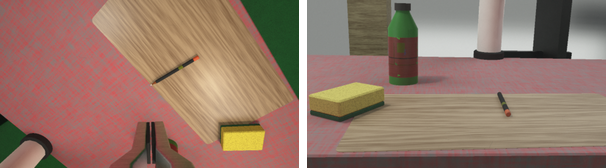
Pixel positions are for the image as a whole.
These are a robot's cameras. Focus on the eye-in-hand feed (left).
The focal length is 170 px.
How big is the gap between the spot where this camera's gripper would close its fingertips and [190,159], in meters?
0.39

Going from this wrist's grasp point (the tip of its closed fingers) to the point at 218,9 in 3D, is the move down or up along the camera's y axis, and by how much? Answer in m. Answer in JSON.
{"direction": "up", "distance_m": 0.173}

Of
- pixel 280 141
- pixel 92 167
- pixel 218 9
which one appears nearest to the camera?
pixel 218 9

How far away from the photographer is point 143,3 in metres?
0.32

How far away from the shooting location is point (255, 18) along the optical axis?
3.378 ft

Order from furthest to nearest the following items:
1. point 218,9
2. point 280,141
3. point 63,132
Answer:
point 63,132, point 280,141, point 218,9

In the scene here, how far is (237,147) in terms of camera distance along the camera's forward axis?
1.289ft

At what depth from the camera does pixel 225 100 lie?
0.38 m

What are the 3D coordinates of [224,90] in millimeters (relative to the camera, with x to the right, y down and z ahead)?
(167, 15, 368)

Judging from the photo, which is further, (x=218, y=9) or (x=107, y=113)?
(x=107, y=113)

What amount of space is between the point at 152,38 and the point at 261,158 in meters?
0.41

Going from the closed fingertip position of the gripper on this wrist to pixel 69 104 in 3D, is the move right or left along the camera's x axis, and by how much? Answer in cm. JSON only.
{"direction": "left", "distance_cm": 21.0}

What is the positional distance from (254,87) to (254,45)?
91 mm

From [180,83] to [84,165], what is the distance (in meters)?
0.40

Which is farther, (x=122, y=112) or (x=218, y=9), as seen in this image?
(x=122, y=112)

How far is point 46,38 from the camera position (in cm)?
36.7

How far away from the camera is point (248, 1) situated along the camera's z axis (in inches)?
39.25

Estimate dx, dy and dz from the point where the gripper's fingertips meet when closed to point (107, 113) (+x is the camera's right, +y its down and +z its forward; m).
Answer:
(-0.111, 0.040, 0.302)

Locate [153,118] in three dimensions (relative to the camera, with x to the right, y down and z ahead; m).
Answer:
(0.011, 0.087, 0.420)

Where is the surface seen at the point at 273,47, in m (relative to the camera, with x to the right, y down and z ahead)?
(0.808, -0.239, 1.084)

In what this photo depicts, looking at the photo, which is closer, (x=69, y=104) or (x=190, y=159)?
(x=69, y=104)

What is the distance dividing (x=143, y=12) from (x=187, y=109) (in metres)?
0.24

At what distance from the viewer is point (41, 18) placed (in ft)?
1.15

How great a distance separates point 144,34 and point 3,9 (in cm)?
30.4

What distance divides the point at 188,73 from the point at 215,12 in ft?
0.42

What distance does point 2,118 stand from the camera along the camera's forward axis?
60.59 inches

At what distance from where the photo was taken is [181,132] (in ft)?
1.41
